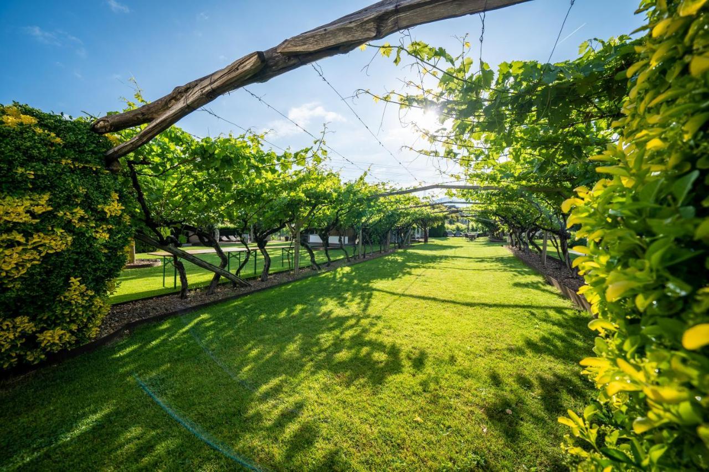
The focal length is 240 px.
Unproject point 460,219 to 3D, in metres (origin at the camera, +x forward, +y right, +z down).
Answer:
(60.50, 26.62, -4.05)

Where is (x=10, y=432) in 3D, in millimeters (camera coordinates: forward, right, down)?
(2439, -3496, 2000)

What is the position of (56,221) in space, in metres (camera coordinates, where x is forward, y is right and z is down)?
(3.25, -4.03, -0.20)

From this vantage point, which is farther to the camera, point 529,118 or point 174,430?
point 529,118

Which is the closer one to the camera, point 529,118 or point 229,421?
point 229,421

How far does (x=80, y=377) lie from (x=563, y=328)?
26.7 ft

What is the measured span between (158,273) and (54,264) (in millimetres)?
9514

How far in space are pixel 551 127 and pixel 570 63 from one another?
0.68m

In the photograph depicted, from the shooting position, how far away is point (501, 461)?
2201 mm

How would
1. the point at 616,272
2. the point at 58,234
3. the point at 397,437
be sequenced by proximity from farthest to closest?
the point at 58,234
the point at 397,437
the point at 616,272

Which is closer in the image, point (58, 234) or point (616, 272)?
point (616, 272)

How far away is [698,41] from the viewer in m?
0.72

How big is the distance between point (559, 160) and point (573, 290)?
16.0ft

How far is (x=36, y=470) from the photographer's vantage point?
2094 millimetres

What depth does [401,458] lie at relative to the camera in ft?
7.38

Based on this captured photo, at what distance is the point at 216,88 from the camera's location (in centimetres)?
275

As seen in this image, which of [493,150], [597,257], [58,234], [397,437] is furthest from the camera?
[493,150]

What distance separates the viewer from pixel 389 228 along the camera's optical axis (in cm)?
2130

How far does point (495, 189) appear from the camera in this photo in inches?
312

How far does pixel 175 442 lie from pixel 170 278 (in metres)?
9.79

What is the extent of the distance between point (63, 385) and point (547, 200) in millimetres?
11202

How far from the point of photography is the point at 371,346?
13.9 feet

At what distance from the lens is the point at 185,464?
216cm
